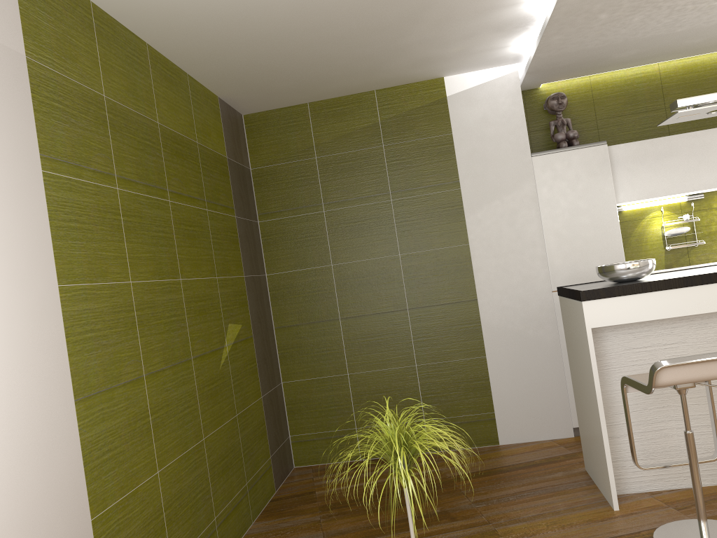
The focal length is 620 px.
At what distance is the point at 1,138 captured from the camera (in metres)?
2.03

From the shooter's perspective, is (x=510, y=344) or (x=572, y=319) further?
(x=510, y=344)

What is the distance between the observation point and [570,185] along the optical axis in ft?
14.8

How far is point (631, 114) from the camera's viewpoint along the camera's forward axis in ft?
16.0

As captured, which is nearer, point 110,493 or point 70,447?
point 70,447

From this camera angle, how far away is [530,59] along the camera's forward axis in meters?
4.29

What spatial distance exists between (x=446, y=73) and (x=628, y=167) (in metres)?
1.51

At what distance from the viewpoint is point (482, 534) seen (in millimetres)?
3131

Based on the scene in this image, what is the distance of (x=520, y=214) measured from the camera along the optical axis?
4.54 meters

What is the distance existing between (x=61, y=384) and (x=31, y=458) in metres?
0.28

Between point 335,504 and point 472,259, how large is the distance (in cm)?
196

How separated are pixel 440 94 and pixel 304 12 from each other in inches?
66.4

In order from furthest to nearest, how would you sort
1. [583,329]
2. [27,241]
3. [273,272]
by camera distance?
1. [273,272]
2. [583,329]
3. [27,241]

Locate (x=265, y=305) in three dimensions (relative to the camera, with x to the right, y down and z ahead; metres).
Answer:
(-0.70, 0.27, 4.65)

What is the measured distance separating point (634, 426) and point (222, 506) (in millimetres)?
2263

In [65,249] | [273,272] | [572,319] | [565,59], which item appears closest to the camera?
[65,249]

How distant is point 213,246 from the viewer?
3771 millimetres

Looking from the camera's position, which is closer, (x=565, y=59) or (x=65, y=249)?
(x=65, y=249)

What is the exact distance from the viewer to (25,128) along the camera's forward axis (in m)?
2.16

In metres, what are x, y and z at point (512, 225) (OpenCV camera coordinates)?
(1.13, -0.32, 4.55)

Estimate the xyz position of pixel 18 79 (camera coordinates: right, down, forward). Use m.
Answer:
(-1.18, -0.66, 2.16)

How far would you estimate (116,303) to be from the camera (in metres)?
2.58

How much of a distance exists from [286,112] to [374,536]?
308cm
